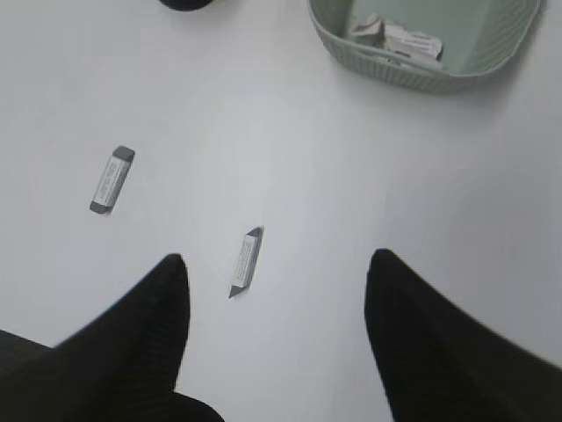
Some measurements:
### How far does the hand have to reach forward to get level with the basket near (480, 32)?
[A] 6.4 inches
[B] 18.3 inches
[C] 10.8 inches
C

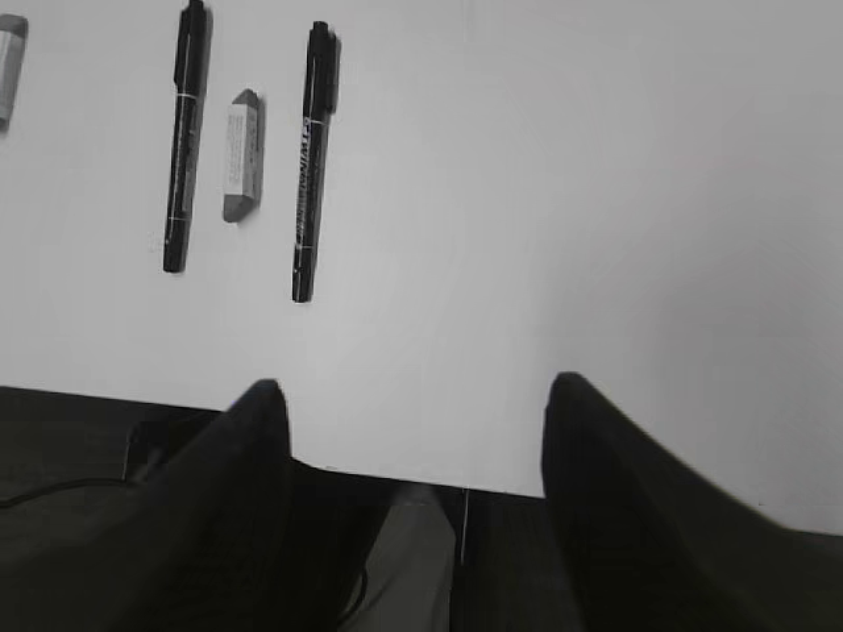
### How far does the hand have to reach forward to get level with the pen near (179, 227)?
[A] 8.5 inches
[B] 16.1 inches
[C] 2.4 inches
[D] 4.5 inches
A

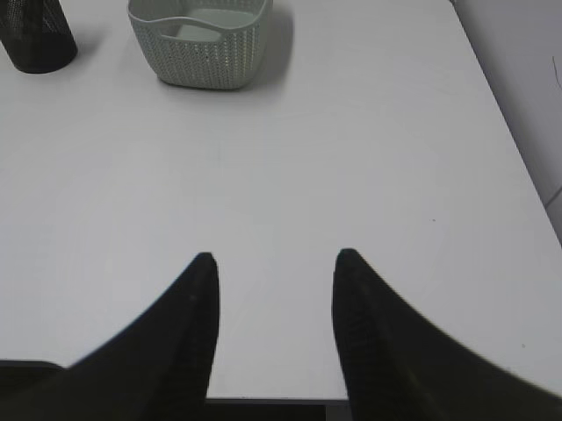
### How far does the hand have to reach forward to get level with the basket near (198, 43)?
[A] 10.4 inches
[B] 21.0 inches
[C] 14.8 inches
C

